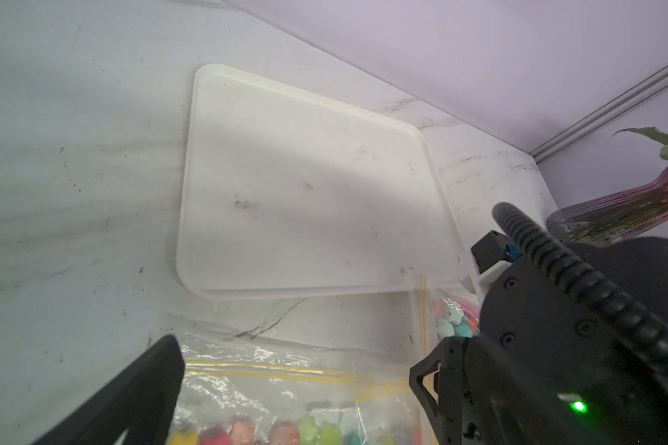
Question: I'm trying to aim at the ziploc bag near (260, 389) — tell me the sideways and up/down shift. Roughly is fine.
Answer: left 5 cm / down 15 cm

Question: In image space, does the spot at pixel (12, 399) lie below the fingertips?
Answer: yes

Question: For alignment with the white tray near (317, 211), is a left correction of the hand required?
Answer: yes

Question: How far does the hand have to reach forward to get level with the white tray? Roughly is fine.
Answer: about 23 cm

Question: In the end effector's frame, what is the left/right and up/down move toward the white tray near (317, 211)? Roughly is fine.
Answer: left 1 cm / down 9 cm

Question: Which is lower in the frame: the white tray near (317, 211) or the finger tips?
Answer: the finger tips

